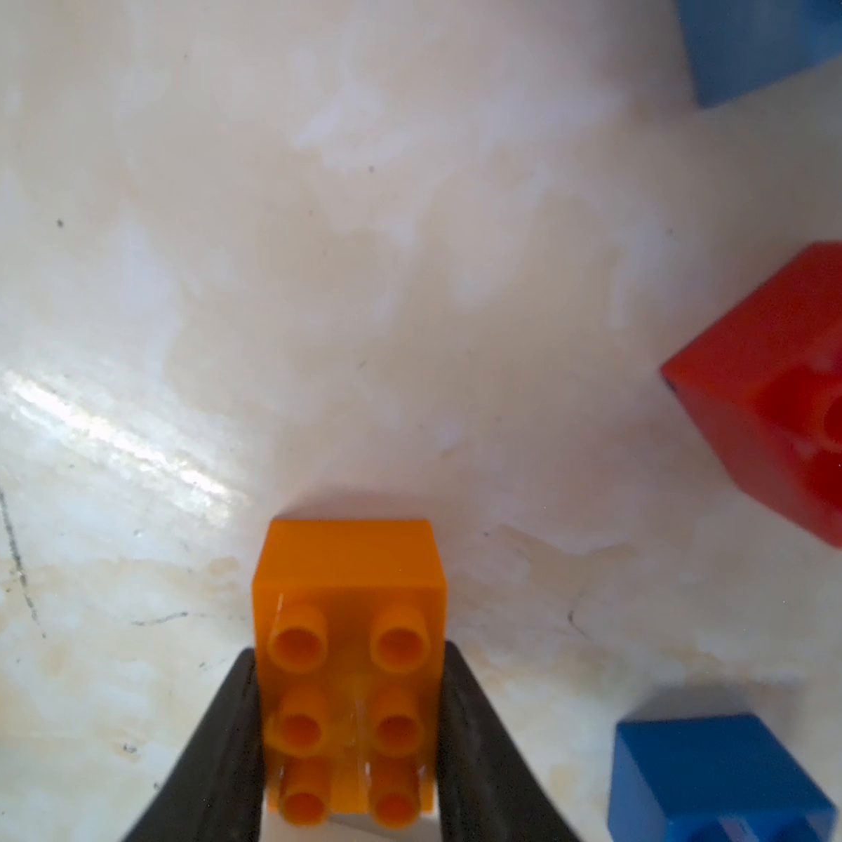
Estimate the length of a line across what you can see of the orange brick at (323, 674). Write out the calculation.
Physical size ~ 3.2 cm
Edge pixels: (258, 674), (441, 675)
Size in the image = sqrt((441 - 258)**2 + (675 - 674)**2) = 183 px
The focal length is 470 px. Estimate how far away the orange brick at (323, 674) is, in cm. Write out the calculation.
Distance from the camera = focal length * physical size / size in the image = 470 * 3.2 / 183 = 8.2 cm
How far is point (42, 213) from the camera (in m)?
0.080
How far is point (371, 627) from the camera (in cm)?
7.9
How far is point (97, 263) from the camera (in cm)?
8.2
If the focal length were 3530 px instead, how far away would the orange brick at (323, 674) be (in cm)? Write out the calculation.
Distance from the camera = focal length * physical size / size in the image = 3530 * 3.2 / 183 = 61.7 cm
